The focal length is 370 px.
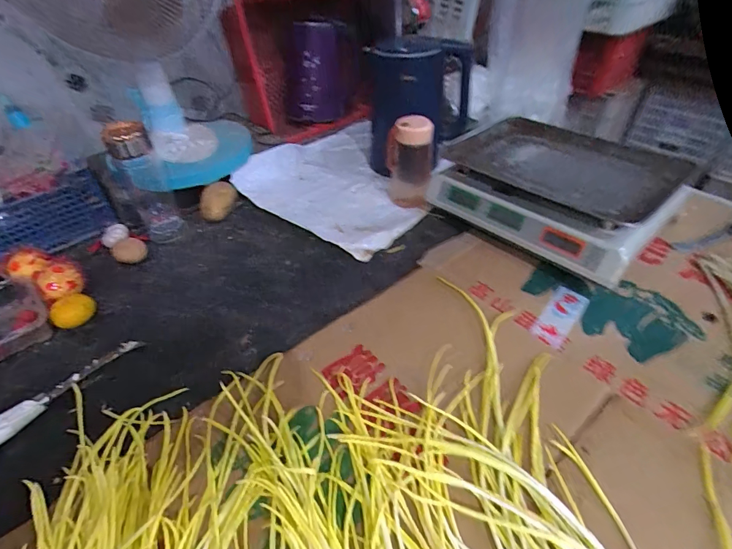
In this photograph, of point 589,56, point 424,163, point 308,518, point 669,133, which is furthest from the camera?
point 669,133

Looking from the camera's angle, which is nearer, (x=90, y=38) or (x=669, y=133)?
(x=90, y=38)

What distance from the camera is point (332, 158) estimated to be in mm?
916

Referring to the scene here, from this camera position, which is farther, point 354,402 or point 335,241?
point 335,241

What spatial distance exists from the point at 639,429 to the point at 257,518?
15.27 inches

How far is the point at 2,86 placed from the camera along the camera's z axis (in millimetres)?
749

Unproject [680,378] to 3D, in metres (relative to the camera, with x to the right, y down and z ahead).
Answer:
(0.361, 0.120, 0.430)

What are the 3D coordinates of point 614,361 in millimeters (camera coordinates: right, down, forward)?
(301, 106, 452)

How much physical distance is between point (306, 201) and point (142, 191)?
31.0cm

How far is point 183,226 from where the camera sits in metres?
0.712

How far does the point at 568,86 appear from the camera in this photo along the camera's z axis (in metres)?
1.162

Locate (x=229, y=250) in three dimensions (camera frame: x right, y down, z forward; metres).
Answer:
(-0.244, -0.042, 0.669)

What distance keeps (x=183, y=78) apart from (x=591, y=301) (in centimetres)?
95.8

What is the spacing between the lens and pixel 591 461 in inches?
14.35

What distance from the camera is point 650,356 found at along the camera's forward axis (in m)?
0.456

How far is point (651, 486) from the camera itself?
34.4 cm

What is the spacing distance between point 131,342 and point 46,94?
0.654 metres

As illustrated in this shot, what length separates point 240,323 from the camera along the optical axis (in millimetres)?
542

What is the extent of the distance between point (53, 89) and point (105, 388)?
0.725 meters

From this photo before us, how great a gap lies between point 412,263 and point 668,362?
0.350 m

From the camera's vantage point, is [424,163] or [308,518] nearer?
[308,518]

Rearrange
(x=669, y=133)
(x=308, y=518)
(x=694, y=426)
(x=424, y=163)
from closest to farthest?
(x=308, y=518) < (x=694, y=426) < (x=424, y=163) < (x=669, y=133)

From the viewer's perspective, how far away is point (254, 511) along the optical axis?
0.353 meters
